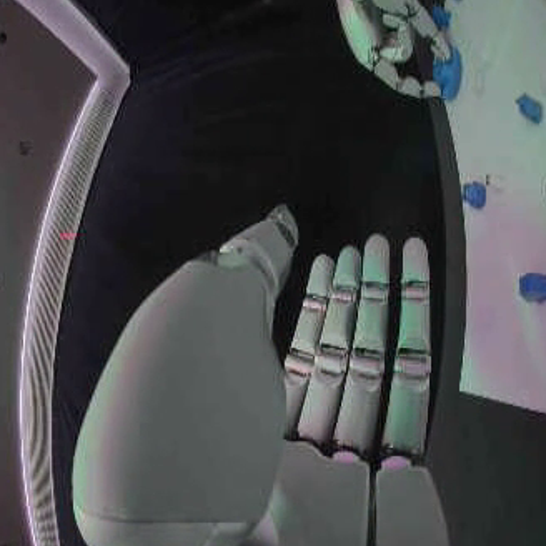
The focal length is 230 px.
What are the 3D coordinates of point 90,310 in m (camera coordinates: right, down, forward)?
(-0.763, 0.107, 0.748)

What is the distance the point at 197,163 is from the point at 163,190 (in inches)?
6.09

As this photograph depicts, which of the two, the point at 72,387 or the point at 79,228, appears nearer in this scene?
the point at 72,387

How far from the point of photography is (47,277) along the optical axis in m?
0.77

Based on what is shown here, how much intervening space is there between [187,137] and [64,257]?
2.634 ft

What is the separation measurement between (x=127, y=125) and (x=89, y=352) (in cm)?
104.3

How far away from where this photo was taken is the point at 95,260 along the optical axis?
32.03 inches

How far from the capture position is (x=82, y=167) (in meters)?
0.97

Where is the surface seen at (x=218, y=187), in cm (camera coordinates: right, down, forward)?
(-17.5, -23.0, 72.1)

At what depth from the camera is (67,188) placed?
2.928ft

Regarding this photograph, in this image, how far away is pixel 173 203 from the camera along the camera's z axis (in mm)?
757

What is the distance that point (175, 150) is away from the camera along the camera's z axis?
0.85 meters

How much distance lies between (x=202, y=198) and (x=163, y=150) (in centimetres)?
36.4

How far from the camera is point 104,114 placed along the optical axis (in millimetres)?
1114

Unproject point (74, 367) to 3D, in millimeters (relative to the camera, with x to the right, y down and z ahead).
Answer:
(-867, 308, 703)

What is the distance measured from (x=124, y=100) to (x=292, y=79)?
1239 millimetres

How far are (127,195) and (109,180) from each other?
24.8 centimetres

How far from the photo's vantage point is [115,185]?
0.92 m

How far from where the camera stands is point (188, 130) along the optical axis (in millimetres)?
863
